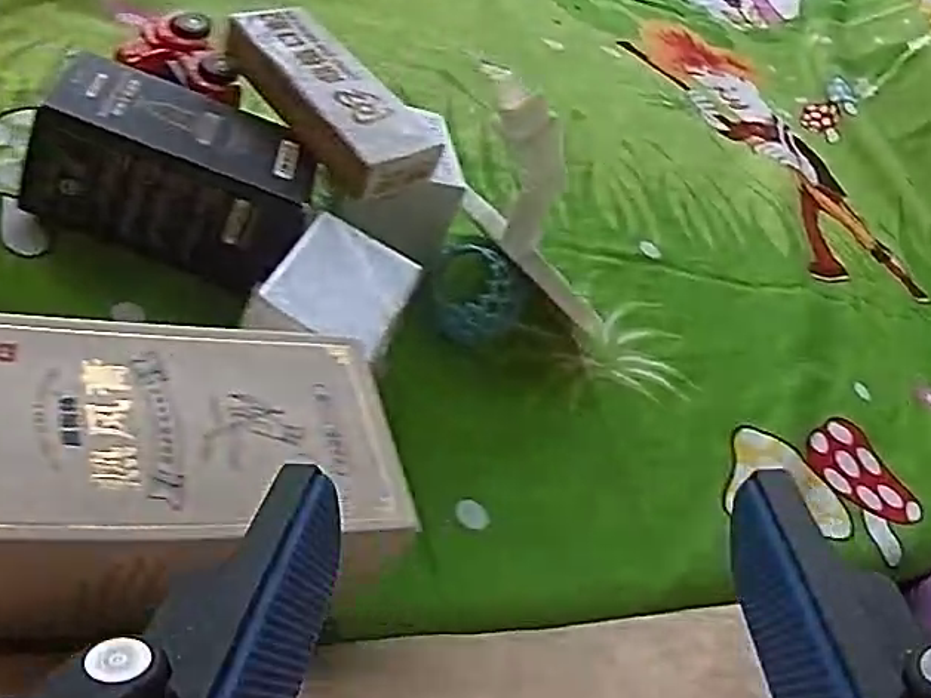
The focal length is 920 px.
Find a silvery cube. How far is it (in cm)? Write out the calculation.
Location: (332, 289)
Endpoints: (280, 265), (393, 327)
Span in pixels = √((393 − 280)² + (327 − 265)²) = 129 px
Real span ≈ 3.3 cm
Depth = focal length × real span / span in pixels = 920 × 3.3 / 129 = 23.5 cm
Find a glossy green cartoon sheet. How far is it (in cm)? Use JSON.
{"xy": [696, 349], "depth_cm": 36.6}
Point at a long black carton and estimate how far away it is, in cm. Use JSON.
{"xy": [154, 178], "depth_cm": 23.8}
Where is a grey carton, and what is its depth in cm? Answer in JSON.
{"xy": [332, 104], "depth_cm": 26.6}
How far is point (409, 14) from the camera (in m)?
0.462
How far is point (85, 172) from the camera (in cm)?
23.4
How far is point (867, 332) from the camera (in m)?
0.448
